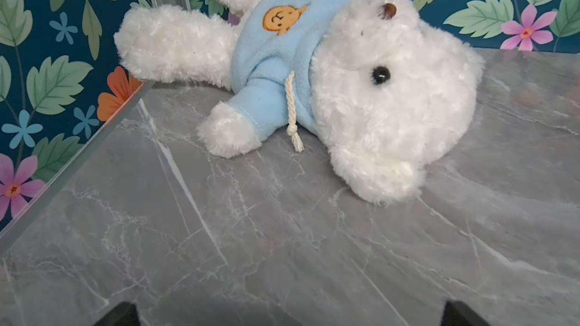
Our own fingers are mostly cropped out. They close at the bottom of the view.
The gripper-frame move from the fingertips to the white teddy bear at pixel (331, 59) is 2.3 cm right, 3.9 cm up and 14.8 cm forward.
